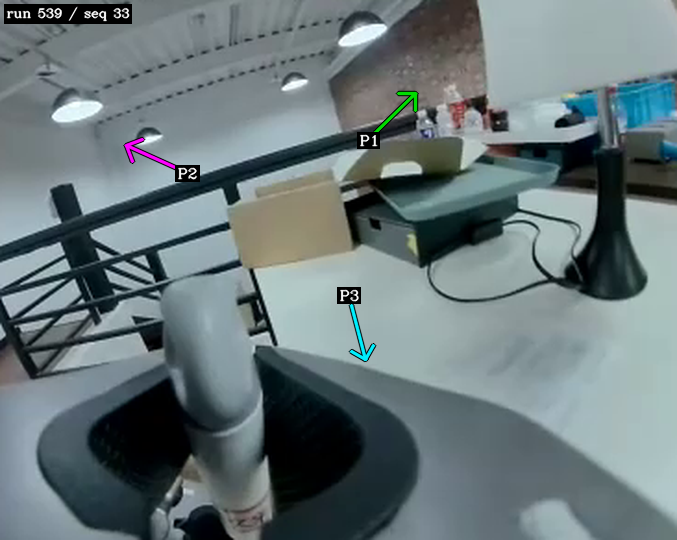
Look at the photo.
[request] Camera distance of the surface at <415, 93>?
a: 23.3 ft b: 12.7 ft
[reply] b
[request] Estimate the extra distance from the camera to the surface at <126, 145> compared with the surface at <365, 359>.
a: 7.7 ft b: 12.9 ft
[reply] b
